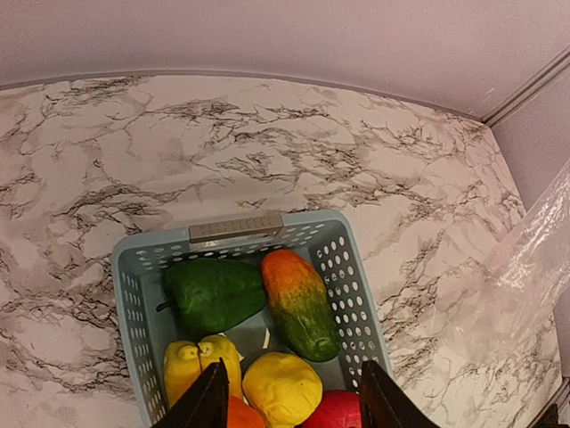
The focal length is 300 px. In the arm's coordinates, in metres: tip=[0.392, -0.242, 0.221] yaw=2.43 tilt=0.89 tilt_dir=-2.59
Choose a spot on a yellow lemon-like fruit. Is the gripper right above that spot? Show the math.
Yellow lemon-like fruit: at (281, 385)
Going straight down, the gripper lands at: (229, 355)
Error right in the image ≈ 0.042 m
Error up in the image ≈ -0.026 m
Image right, in the arm's axes = (cos(yaw), sin(yaw)) = (cos(2.43), sin(2.43)) = (-0.757, 0.653)
Image up, in the arm's axes = (-sin(yaw), cos(yaw)) = (-0.653, -0.757)
Move = error right × image right + error up × image up = 0.042 × (-0.757, 0.653) + (-0.026) × (-0.653, -0.757) = (-0.015, 0.047) m
Goal = tip + move = (0.392, -0.242) + (-0.015, 0.047) = (0.377, -0.195) m
Length of the move = √((-0.015)² + 0.047²) = 0.049 m
Lined up (within 0.02 m)? 0.049 ≥ 0.02, so no
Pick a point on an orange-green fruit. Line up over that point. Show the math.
Orange-green fruit: at (301, 312)
Going straight down, the gripper lands at: (229, 355)
Error right in the image ≈ 0.064 m
Error up in the image ≈ 0.038 m
Image right, in the arm's axes = (cos(yaw), sin(yaw)) = (cos(2.43), sin(2.43)) = (-0.757, 0.653)
Image up, in the arm's axes = (-sin(yaw), cos(yaw)) = (-0.653, -0.757)
Move = error right × image right + error up × image up = 0.064 × (-0.757, 0.653) + 0.038 × (-0.653, -0.757) = (-0.073, 0.013) m
Goal = tip + move = (0.392, -0.242) + (-0.073, 0.013) = (0.319, -0.229) m
Length of the move = √((-0.073)² + 0.013²) = 0.074 m
Lined up before the move (within 0.02 m)? 0.074 ≥ 0.02, so no
